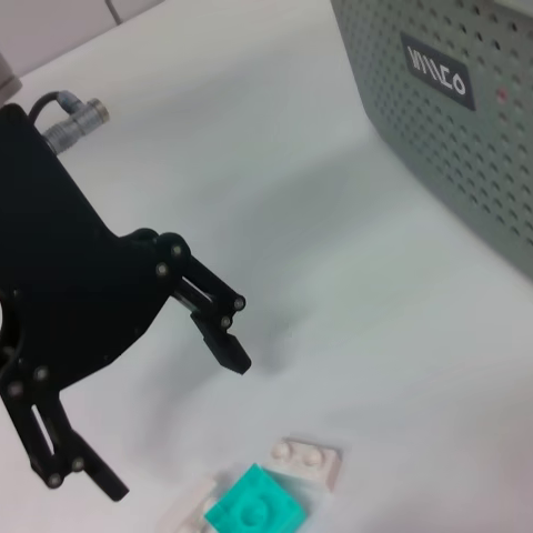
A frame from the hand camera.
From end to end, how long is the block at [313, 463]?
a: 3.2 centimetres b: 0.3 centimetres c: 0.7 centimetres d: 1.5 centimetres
a
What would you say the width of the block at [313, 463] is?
1.5 centimetres
